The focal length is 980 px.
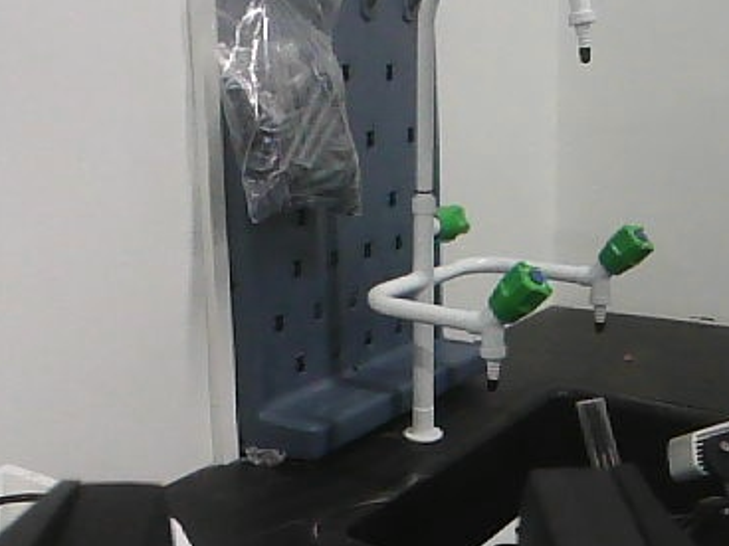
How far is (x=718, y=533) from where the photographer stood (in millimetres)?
692

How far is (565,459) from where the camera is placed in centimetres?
130.3

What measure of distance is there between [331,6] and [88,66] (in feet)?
1.03

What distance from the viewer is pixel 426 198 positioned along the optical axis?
105.8cm

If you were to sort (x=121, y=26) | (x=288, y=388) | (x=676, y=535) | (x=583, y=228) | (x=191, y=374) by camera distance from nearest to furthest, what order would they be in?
(x=676, y=535)
(x=121, y=26)
(x=191, y=374)
(x=288, y=388)
(x=583, y=228)

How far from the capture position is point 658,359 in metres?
1.43

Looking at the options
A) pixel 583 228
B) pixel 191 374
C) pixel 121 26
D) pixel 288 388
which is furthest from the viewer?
pixel 583 228

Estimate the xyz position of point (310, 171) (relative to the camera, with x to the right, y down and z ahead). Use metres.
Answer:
(-0.055, -0.103, 0.998)

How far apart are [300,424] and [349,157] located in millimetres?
292

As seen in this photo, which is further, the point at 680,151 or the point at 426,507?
the point at 680,151

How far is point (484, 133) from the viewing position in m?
1.50

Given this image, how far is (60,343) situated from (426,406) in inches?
16.63

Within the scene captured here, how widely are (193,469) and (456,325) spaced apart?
332 millimetres

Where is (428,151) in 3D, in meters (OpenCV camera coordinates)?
(0.069, -0.129, 1.050)

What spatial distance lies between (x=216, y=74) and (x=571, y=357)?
72.2cm

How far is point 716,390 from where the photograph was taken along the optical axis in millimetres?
1281

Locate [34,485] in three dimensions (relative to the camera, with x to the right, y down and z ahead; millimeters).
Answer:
(-254, 165, 750)

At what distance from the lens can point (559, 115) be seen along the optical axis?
5.591ft

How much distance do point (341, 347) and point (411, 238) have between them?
19.1cm

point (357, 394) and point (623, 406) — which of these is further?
point (623, 406)

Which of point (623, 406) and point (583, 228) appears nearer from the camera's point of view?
point (623, 406)

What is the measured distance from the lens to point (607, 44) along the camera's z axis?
1634 millimetres

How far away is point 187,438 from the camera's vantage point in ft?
3.36
